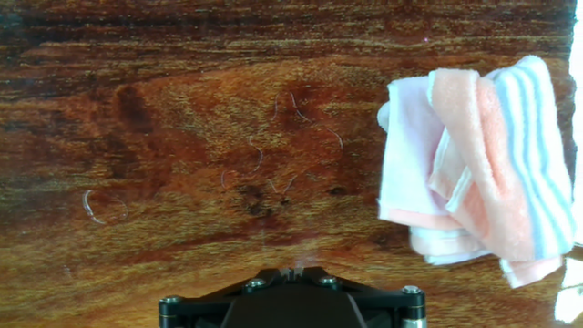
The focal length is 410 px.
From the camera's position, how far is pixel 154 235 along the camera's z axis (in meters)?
0.437

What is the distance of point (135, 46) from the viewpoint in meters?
0.431

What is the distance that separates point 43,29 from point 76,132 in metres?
0.113

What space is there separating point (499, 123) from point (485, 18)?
0.152 metres

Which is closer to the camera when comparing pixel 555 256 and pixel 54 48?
pixel 555 256

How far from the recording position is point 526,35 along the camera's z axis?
434mm

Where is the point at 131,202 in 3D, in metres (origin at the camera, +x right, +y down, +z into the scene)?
(-0.173, 0.035, 0.436)

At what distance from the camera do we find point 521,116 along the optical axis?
352 mm

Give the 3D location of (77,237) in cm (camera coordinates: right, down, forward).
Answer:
(-23.0, 7.1, 43.7)

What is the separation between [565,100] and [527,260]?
18.2cm

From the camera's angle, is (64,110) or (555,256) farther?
(64,110)

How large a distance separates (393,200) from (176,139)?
23.1 cm

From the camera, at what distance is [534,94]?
360mm

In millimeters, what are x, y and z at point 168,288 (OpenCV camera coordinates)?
(-134, 126, 438)

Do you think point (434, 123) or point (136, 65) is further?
point (136, 65)

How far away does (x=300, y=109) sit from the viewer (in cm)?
43.4

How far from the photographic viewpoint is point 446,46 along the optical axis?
0.433 m

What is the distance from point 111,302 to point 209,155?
0.188 meters

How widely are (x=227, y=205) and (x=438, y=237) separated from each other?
0.703 feet

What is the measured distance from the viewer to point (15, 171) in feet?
1.428

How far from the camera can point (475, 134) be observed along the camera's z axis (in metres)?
0.342
